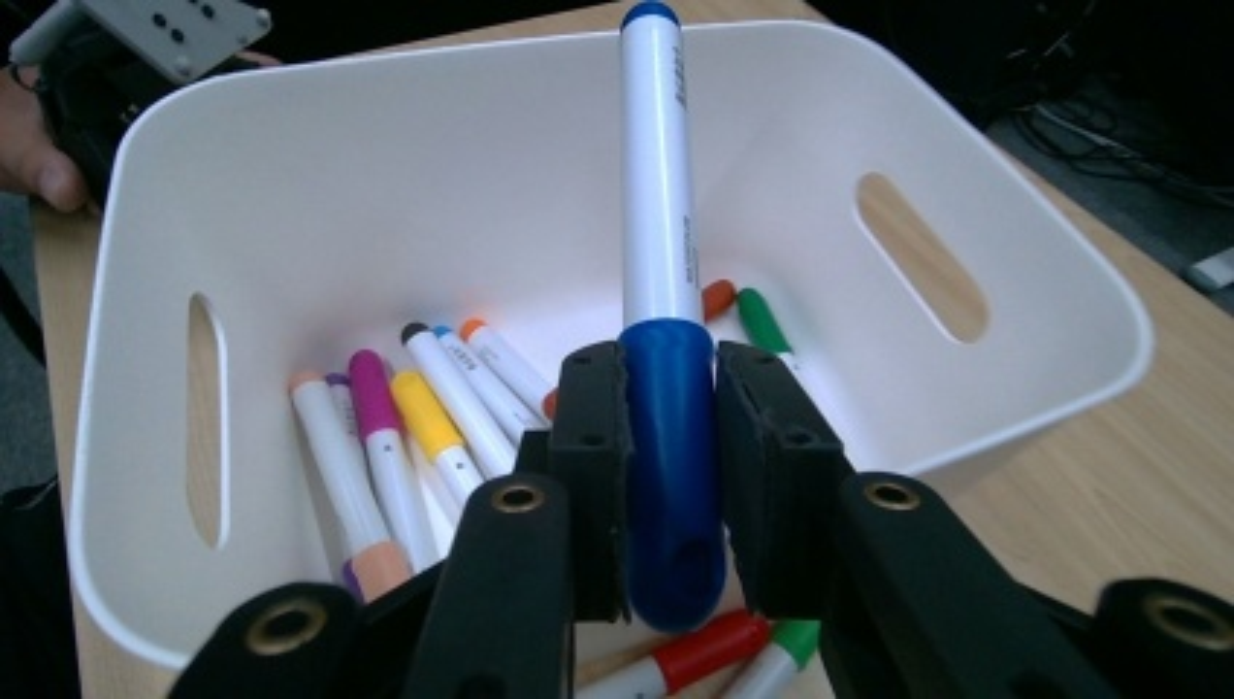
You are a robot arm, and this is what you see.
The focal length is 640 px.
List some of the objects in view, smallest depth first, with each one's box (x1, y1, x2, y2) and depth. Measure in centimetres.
- red marker: [576, 609, 771, 699]; 23.1 cm
- white plastic bin: [70, 23, 1153, 667]; 23.5 cm
- green marker: [725, 620, 821, 699]; 23.8 cm
- purple marker: [349, 350, 442, 571]; 25.5 cm
- yellow marker: [390, 370, 483, 507]; 26.9 cm
- purple marker: [326, 373, 358, 437]; 28.0 cm
- orange marker: [460, 317, 556, 419]; 29.8 cm
- green marker: [736, 288, 800, 373]; 31.9 cm
- orange marker: [701, 280, 736, 323]; 33.1 cm

